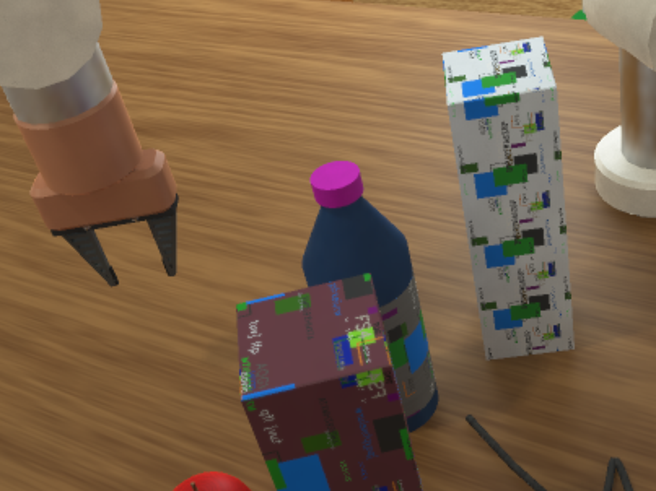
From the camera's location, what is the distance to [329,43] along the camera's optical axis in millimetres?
1177

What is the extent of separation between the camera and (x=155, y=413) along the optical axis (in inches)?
29.12

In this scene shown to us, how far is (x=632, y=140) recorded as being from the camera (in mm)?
787

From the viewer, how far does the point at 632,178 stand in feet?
2.579

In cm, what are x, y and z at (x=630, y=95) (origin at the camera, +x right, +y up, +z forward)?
(23.9, 11.8, 76.3)

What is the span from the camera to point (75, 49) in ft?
1.848

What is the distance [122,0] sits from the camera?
142.2cm

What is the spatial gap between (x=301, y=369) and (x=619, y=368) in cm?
31.8

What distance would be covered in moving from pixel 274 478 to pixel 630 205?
17.71 inches

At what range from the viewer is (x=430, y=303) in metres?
0.772

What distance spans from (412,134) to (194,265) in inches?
10.29

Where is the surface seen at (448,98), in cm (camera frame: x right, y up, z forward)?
(7.2, 8.8, 58.4)

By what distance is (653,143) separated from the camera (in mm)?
774

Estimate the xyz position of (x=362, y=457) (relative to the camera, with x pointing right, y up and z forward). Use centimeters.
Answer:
(1.7, -10.4, 46.9)

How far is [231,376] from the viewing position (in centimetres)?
75.4
